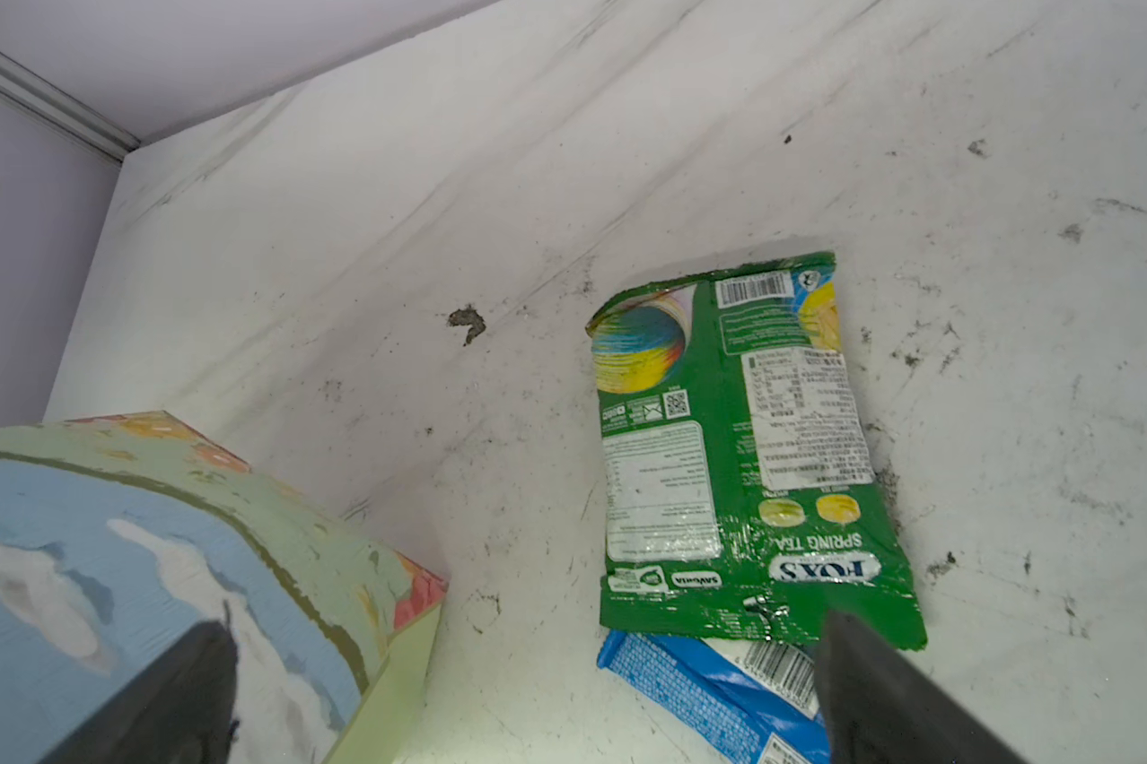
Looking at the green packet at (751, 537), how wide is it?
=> 0.119 m
